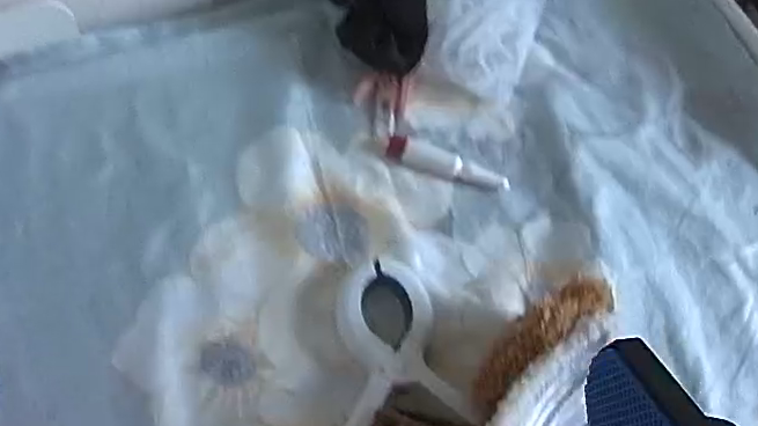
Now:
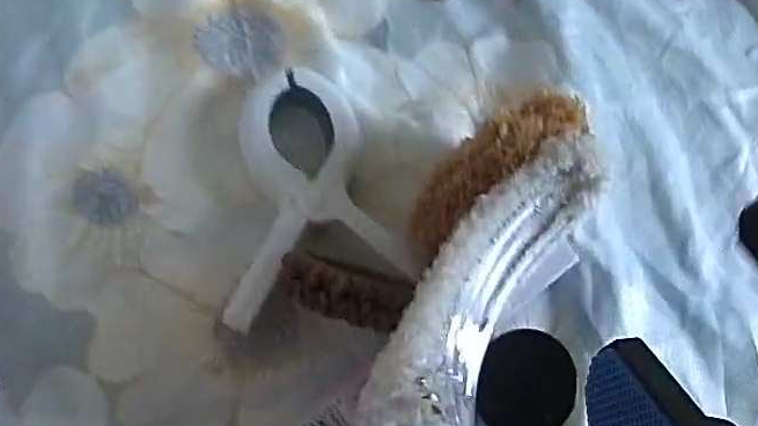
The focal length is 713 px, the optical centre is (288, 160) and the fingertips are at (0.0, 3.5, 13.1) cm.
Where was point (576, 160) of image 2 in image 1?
[603, 333]
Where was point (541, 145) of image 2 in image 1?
[575, 324]
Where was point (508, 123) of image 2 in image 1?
[550, 308]
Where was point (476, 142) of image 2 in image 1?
[525, 322]
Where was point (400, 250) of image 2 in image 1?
[466, 404]
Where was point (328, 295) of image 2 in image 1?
out of view
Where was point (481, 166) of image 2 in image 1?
[529, 342]
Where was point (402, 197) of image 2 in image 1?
[467, 361]
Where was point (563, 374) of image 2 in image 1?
out of view
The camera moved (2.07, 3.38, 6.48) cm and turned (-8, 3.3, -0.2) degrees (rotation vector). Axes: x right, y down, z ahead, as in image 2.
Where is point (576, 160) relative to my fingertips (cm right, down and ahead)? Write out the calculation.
Same point in image 1: (603, 333)
Lens distortion: too large to triangulate
Depth by eye ~ 21.8 cm
Right of the camera ~ 9.4 cm
Down from the camera ~ 0.0 cm
Offset = (right, down, depth) - fingertips = (9.4, 0.0, 21.8) - (0.0, 3.5, 13.1) = (9.4, -3.5, 8.7) cm
Between the fingers? no
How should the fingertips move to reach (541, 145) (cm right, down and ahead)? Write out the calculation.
Same point in image 1: (575, 324)
Lens distortion: too large to triangulate
Depth by eye ~ 21.8 cm
Right of the camera ~ 8.1 cm
Down from the camera ~ -0.5 cm
Offset = (right, down, depth) - fingertips = (8.1, -0.5, 21.8) - (0.0, 3.5, 13.1) = (8.1, -4.0, 8.7) cm
Between the fingers? no
